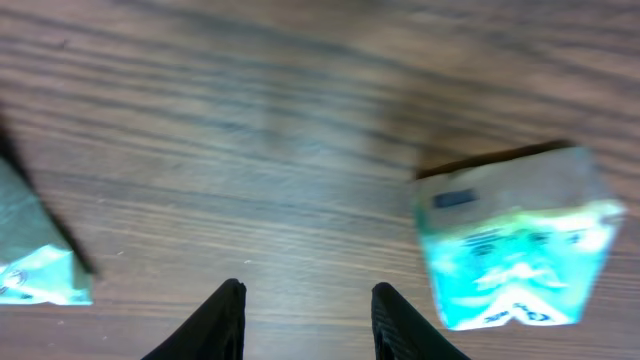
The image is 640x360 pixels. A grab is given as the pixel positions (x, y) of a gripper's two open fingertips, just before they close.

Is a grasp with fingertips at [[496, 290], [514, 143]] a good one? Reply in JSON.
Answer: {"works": true}

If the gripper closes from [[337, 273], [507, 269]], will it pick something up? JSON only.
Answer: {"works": false, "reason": "finger_hits_object"}

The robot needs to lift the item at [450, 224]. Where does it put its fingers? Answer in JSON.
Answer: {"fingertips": [[393, 227], [626, 173]]}

